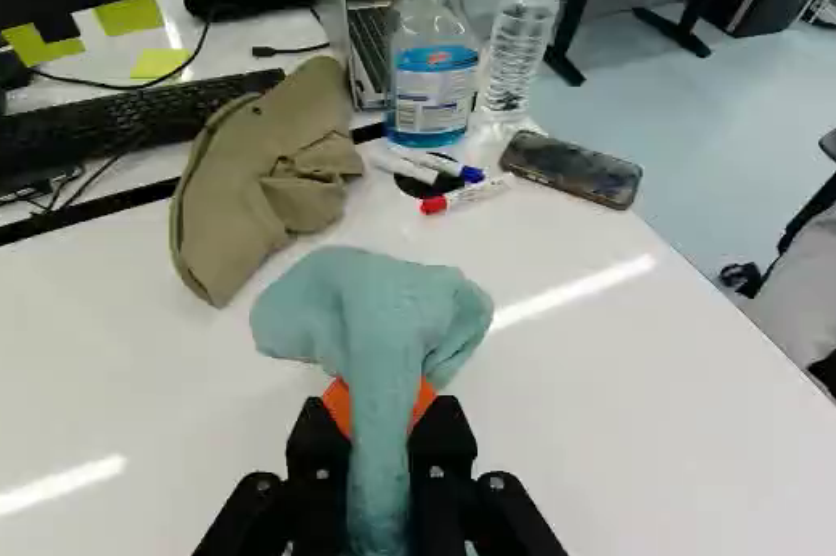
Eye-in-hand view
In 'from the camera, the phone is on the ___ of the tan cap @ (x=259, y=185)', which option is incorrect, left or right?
Left.
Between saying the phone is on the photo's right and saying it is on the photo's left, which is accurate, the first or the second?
The first.
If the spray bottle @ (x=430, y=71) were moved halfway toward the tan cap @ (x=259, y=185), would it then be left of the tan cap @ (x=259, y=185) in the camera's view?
No.
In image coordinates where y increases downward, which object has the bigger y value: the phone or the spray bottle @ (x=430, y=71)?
The phone.
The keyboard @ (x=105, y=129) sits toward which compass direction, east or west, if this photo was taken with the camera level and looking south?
East.
